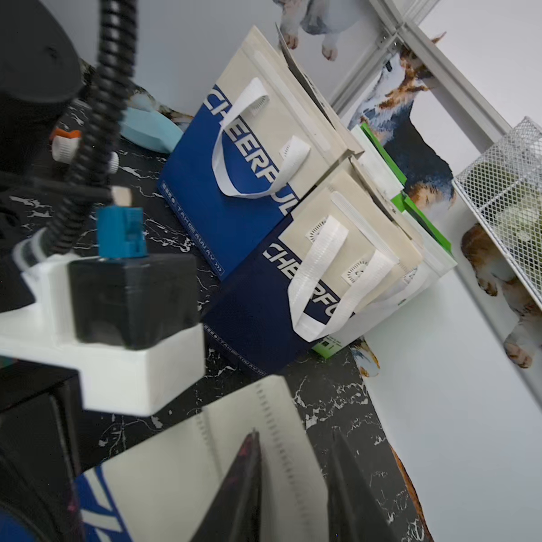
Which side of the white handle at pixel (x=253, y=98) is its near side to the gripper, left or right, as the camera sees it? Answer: Right
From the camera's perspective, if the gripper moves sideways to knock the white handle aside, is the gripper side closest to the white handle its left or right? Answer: Left
